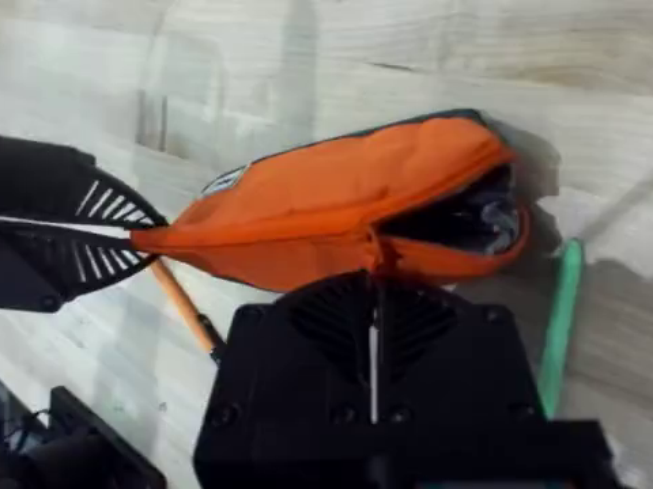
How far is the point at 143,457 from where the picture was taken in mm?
493

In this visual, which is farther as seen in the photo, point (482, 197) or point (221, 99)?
point (221, 99)

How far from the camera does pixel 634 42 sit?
20.7cm

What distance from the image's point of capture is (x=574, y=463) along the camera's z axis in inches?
3.63

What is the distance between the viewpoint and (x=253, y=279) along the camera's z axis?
0.860 feet

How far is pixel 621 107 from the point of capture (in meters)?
0.213

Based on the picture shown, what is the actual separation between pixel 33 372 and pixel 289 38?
53.0 centimetres

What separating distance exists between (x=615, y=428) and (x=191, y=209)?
25.3 cm

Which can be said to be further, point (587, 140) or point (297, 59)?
point (297, 59)

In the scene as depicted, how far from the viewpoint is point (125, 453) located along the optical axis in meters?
0.497

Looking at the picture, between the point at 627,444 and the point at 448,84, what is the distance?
201mm

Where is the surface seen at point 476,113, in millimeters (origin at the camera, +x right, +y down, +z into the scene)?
(76, -67, 245)

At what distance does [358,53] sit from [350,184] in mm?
122

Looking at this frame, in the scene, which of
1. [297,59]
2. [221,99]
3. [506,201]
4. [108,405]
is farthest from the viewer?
[108,405]

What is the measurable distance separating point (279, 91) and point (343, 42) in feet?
0.196

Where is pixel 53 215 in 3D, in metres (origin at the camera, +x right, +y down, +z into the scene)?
(-0.146, -0.016, 0.280)

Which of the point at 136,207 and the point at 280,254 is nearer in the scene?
the point at 280,254

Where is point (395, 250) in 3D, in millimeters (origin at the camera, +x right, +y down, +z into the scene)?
(28, 2, 202)

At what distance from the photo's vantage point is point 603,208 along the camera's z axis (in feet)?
0.726

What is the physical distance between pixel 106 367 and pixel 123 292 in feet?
0.289

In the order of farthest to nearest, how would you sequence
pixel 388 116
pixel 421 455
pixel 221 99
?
pixel 221 99 > pixel 388 116 > pixel 421 455

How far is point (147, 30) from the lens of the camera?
43.0 centimetres

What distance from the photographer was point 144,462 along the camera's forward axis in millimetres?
488
